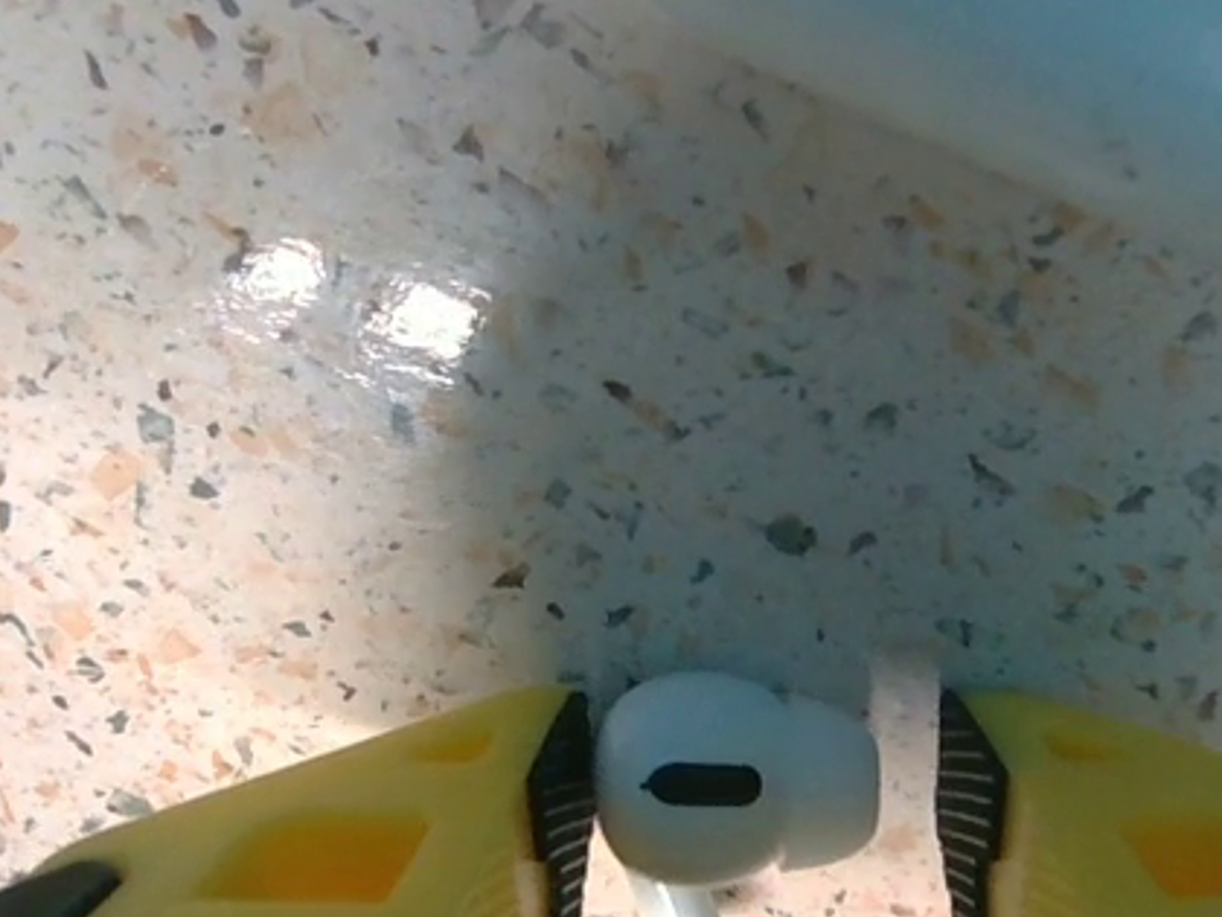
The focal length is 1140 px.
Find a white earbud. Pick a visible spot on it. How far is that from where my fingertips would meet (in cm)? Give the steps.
Where the fingertips would meet: pixel (763, 743), depth ≈ 9.3 cm
White earbud: pixel (725, 781), depth ≈ 8.1 cm
Ahead = object depth - fingertip depth = 8.1 - 9.3 = -1.2 cm
Right of the fingertips ≈ -0.3 cm
Down from the fingertips ≈ -0.2 cm
Total distance = sqrt(ahead^2 + right^2 + down^2) = sqrt((-1.2)^2 + (-0.3)^2 + (-0.2)^2) = 1.3 cm
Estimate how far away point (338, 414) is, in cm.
8.7
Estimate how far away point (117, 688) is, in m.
0.100
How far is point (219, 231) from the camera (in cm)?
8.3
